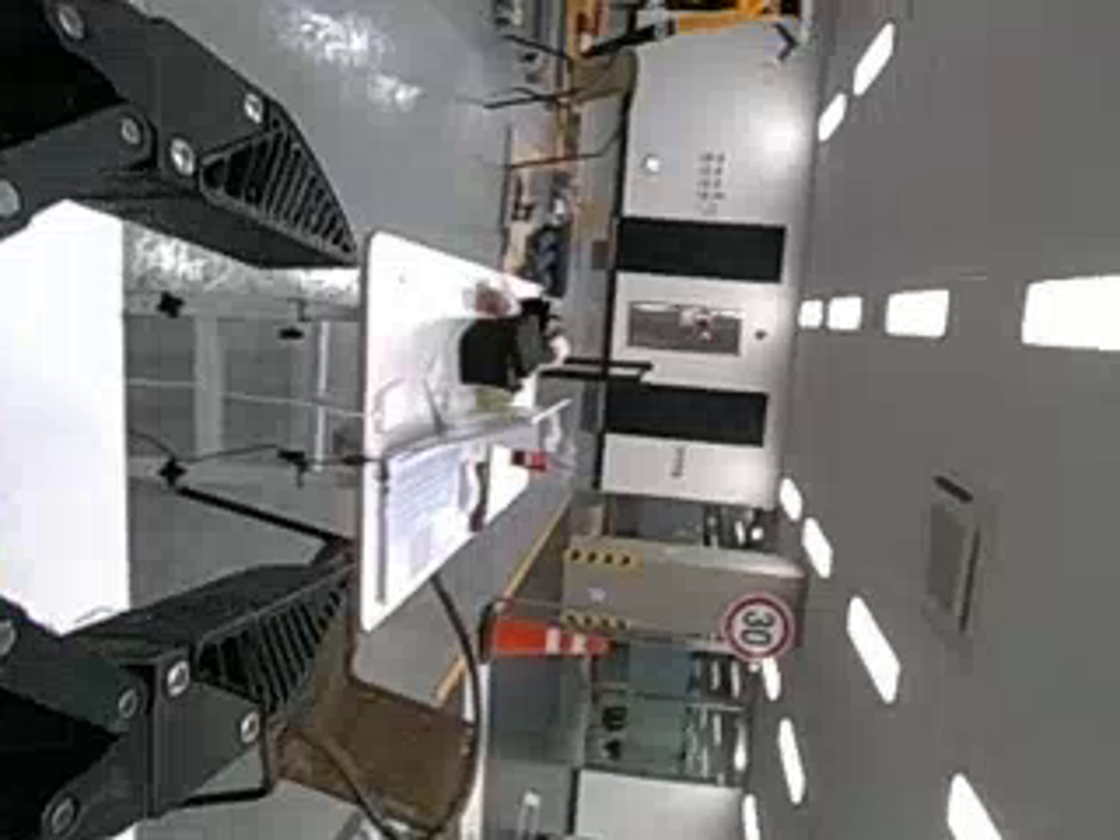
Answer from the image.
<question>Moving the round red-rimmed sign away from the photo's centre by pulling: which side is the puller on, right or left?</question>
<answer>right</answer>
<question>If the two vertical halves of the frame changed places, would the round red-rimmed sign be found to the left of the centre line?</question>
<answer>yes</answer>
